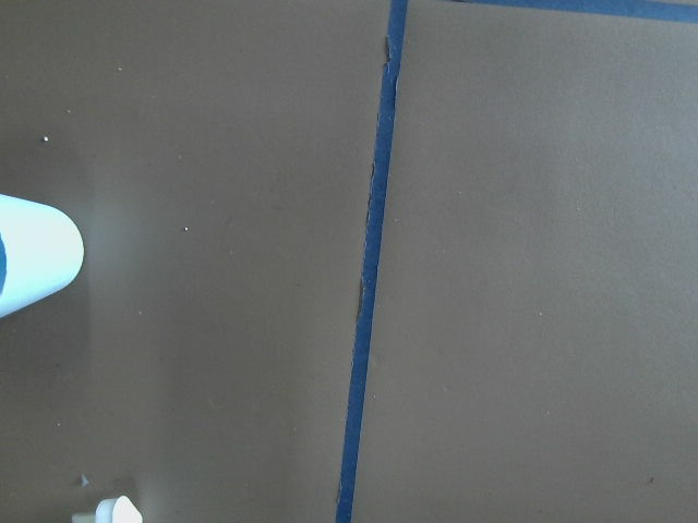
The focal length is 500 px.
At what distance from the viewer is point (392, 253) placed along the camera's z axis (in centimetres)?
31.7

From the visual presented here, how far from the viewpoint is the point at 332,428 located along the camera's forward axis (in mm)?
329

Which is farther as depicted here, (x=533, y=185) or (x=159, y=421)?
(x=159, y=421)

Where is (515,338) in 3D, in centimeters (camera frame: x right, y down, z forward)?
(10.4, 5.0, 31.8)

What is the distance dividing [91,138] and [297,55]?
14.1 centimetres

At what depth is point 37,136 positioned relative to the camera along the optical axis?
1.054 feet

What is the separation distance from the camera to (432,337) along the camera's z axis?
1.052 feet

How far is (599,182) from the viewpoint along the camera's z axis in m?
0.31

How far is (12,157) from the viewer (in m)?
0.32

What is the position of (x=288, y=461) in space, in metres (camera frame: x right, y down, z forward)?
(-0.041, 0.133, 0.332)

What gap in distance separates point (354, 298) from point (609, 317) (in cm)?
15.9

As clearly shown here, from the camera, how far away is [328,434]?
32.9 cm

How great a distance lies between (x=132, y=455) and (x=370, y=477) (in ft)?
0.52

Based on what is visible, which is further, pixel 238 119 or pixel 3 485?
pixel 3 485

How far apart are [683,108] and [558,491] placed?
251 mm

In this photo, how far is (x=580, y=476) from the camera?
1.063 feet

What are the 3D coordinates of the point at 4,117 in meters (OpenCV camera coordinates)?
(-0.221, -0.091, 0.321)

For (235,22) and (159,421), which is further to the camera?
(159,421)

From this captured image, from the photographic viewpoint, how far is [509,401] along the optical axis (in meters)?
0.32

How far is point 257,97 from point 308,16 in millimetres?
57

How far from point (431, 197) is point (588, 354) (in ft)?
0.46
